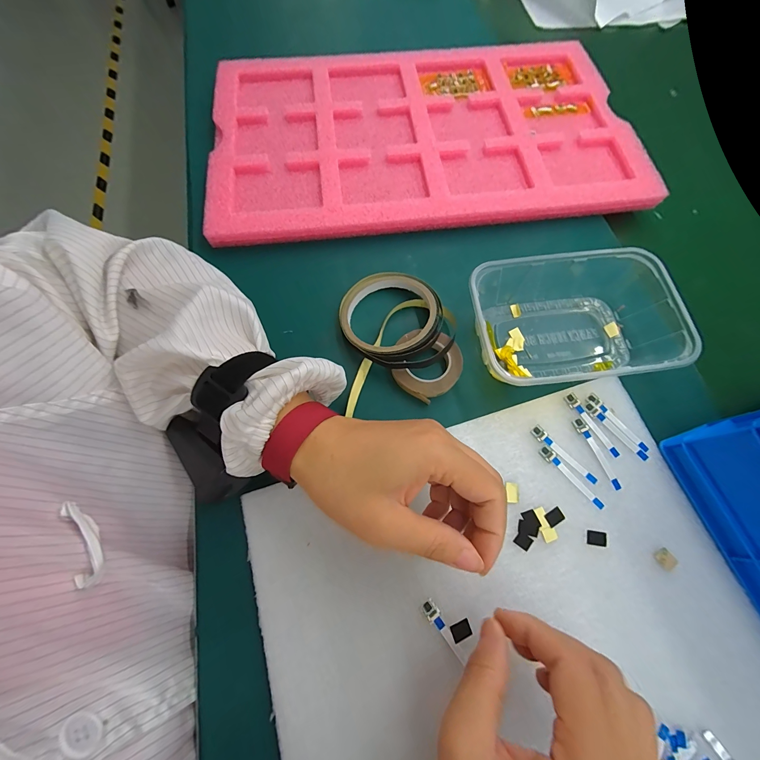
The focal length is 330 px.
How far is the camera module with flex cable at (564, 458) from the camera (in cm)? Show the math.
Opposite edges: (533, 428), (595, 484)
Real size ~ 6.8 cm
Size in pixels = sqrt((595 - 533)**2 + (484 - 428)**2) = 84 px
Depth = focal length * real size / size in pixels = 330 * 6.8 / 84 = 26.7 cm
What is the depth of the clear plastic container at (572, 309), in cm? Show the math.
Opposite edges: (475, 328), (684, 303)
Real size ~ 18.8 cm
Size in pixels = sqrt((684 - 475)**2 + (328 - 303)**2) = 210 px
Depth = focal length * real size / size in pixels = 330 * 18.8 / 210 = 29.5 cm
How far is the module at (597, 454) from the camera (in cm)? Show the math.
Opposite edges: (576, 419), (621, 489)
Real size ~ 6.8 cm
Size in pixels = sqrt((621 - 576)**2 + (489 - 419)**2) = 83 px
Depth = focal length * real size / size in pixels = 330 * 6.8 / 83 = 27.0 cm
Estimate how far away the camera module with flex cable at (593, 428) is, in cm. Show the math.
Opposite edges: (567, 394), (618, 456)
Real size ~ 6.7 cm
Size in pixels = sqrt((618 - 567)**2 + (456 - 394)**2) = 80 px
Depth = focal length * real size / size in pixels = 330 * 6.7 / 80 = 27.6 cm
